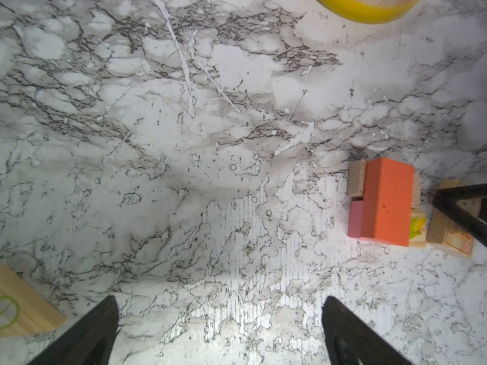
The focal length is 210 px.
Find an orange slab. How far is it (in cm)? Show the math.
Pixel: (390, 175)
Opposite edges: (384, 243), (391, 159)
Apparent size = √((391 − 384)² + (243 − 159)²) = 84 px
Actual size ≈ 6.1 cm
Depth = focal length × actual size / apparent size = 210 × 6.1 / 84 = 15.2 cm
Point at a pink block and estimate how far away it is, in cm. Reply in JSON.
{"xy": [355, 222], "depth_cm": 17.6}
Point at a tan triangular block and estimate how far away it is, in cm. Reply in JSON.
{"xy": [17, 313], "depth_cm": 12.8}
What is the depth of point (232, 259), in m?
0.165
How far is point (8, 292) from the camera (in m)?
0.129
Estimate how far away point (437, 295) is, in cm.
18.6
